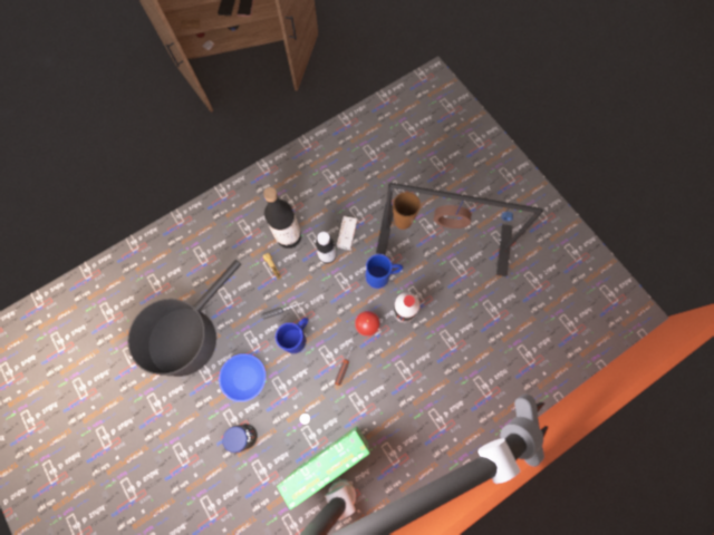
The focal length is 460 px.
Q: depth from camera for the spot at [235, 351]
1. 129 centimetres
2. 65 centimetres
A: 1. 129 centimetres
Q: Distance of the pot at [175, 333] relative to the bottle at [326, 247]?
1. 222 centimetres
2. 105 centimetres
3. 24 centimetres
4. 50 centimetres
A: 4. 50 centimetres
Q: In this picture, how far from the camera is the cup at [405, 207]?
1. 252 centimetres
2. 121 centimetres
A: 2. 121 centimetres
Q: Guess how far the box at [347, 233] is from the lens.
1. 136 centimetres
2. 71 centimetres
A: 1. 136 centimetres
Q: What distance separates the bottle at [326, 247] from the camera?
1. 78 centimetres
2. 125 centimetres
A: 2. 125 centimetres
